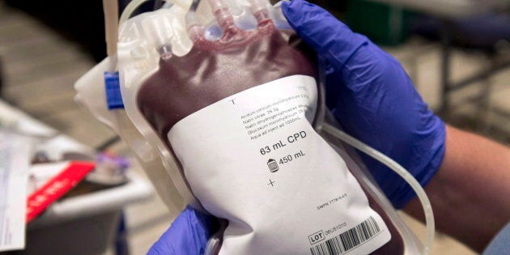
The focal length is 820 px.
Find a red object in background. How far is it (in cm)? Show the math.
Pixel: (57, 188)
Edge pixels: (27, 212), (91, 162)
Size in pixels = √((91 - 27)² + (212 - 162)²) = 81 px
True size ≈ 10.0 cm
Depth = focal length · true size / size in pixels = 820 · 10.0 / 81 = 101.2 cm
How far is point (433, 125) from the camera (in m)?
0.963
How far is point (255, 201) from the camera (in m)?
0.764
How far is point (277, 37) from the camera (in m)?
0.826
